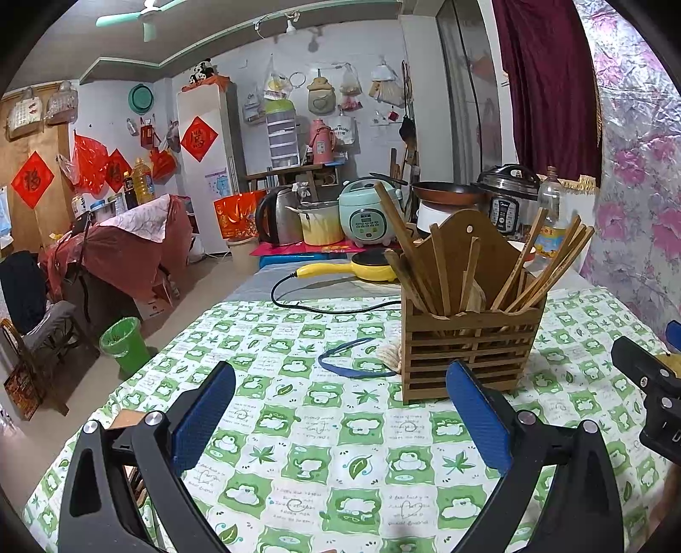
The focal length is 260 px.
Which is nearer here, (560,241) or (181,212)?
(560,241)

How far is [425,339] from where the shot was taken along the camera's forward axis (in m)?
0.230

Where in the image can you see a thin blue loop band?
(347,362)

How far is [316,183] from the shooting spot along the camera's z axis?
197.2cm

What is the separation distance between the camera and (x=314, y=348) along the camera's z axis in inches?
14.95

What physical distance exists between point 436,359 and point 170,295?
76.07 inches

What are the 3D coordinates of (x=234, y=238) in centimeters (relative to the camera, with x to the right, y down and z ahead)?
(-82.8, -40.2, 187.6)

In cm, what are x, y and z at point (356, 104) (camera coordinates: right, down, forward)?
(12.9, -162.0, 187.4)

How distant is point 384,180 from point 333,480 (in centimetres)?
82.5

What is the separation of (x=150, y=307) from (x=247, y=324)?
5.176 feet

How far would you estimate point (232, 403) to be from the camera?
280 millimetres

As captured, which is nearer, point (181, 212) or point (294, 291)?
point (294, 291)

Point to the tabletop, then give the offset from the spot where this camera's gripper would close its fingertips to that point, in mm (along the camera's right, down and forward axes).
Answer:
[297,430], offset (-46, 111, 113)

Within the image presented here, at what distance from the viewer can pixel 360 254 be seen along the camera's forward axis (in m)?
0.682

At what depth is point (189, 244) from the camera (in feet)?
5.748

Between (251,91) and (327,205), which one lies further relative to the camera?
(251,91)

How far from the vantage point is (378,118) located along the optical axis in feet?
6.293

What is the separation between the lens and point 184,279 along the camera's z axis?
74.56 inches

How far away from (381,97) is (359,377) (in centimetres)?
234.0
